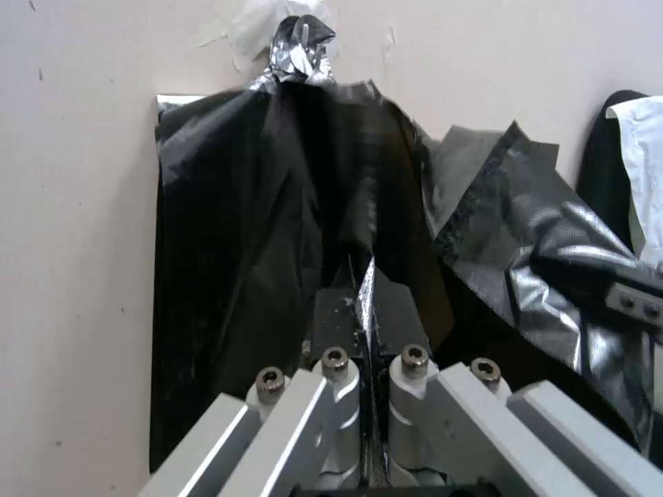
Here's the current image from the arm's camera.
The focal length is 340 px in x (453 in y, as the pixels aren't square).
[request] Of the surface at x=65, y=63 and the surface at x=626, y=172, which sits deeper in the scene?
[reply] the surface at x=626, y=172
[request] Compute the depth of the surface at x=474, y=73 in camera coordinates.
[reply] 531 millimetres
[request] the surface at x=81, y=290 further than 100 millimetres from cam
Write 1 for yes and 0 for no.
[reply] 1
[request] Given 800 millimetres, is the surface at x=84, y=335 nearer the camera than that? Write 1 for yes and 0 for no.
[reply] 1
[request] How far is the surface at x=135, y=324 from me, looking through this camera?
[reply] 371 millimetres
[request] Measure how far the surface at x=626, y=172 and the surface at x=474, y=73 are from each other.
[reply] 481 millimetres
